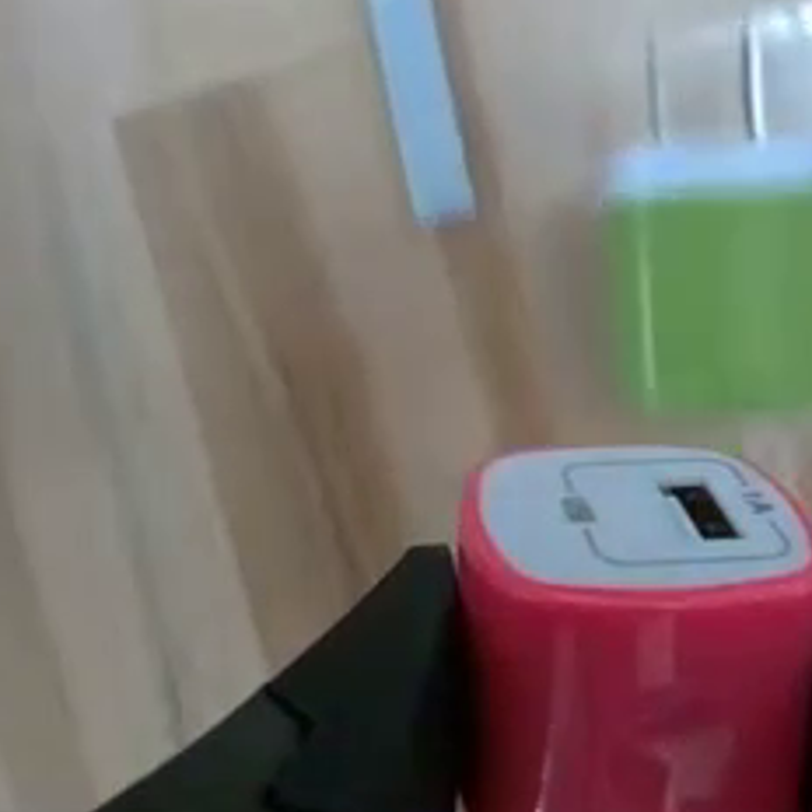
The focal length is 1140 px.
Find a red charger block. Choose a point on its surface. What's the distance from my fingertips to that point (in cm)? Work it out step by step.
Where the fingertips would meet: at (626, 604), depth: about 10.9 cm
Red charger block: at (645, 565), depth: about 8.4 cm
Forward = object depth - fingertip depth = 8.4 - 10.9 = -2.5 cm
Right of the fingertips: about -0.1 cm
Down from the fingertips: about -0.7 cm
Total distance = sqrt(forward^2 + right^2 + down^2) = sqrt((-2.5)^2 + (-0.1)^2 + (-0.7)^2) = 2.6 cm
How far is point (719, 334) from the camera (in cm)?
17.1
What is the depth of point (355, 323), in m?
0.17
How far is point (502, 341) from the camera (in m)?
0.17
